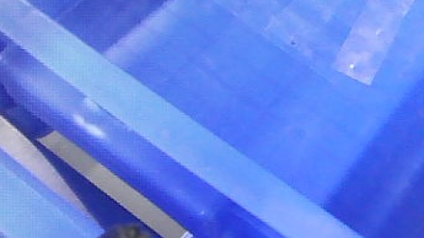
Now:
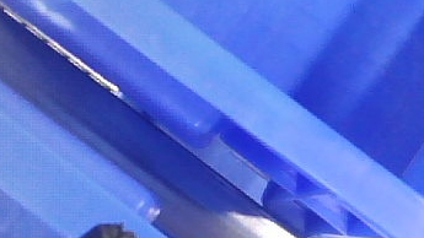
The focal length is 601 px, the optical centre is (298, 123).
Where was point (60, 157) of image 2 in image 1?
[82, 229]
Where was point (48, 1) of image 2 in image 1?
[86, 115]
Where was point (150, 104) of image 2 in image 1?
[165, 198]
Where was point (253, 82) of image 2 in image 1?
[248, 167]
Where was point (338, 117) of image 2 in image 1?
out of view
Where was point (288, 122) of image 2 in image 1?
[278, 199]
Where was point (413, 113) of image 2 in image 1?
out of view
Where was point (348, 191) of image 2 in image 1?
out of view
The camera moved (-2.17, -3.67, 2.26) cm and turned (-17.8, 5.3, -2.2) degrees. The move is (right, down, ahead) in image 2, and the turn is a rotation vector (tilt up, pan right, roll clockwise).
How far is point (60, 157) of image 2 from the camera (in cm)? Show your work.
In image 1: (82, 229)
Lens distortion: small
With the camera's turn undone = (82, 229) rotated by (17.8, -5.3, 2.2) degrees = (17, 31)
Shift in y = 31 - 157 = -126 px
Pixels from centre = 31 - 123 = -92 px
Depth = (focal length * move down - pixels from centre * move ahead) / shift = (601 * (-3.67) - (-92) * 2.26) / (-126) = (-2205.67 - (-207.92)) / (-126) = -1997.75 / (-126) = 15.9 cm
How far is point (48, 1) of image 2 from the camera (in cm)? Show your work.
In image 1: (86, 115)
Lens distortion: small
With the camera's turn undone = (86, 115) rotated by (17.8, -5.3, 2.2) degrees = (10, -94)
Shift in y = -94 - 1 = -95 px
Pixels from centre = -94 - 123 = -217 px
Depth = (focal length * move down - pixels from centre * move ahead) / shift = (601 * (-3.67) - (-217) * 2.26) / (-95) = (-2205.67 - (-490.42)) / (-95) = -1715.25 / (-95) = 18.1 cm
